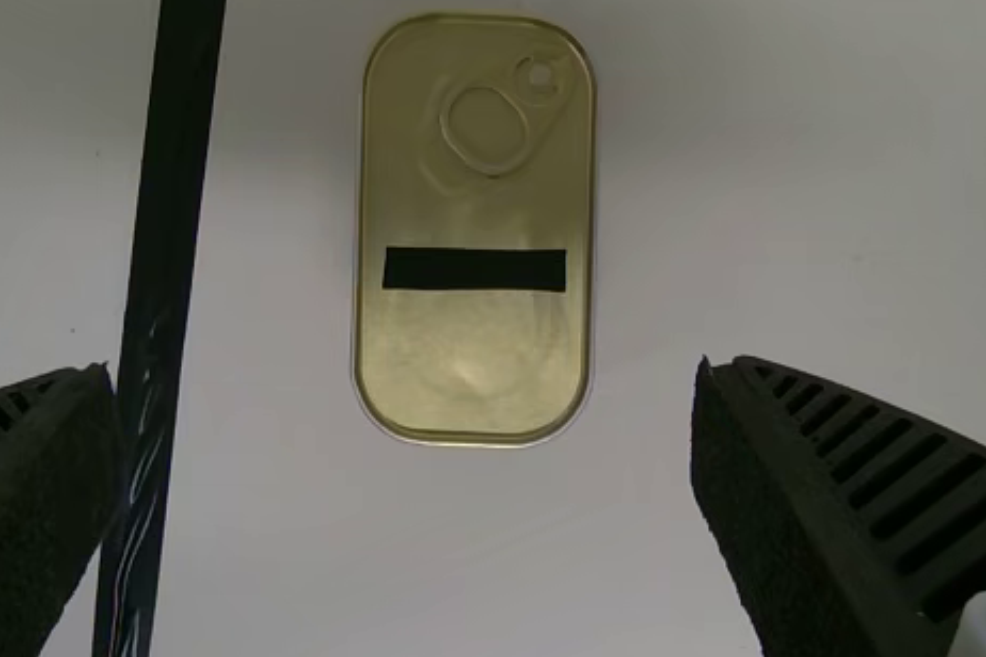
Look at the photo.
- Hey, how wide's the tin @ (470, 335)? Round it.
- 2 inches
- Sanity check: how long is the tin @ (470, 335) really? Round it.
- 4 inches
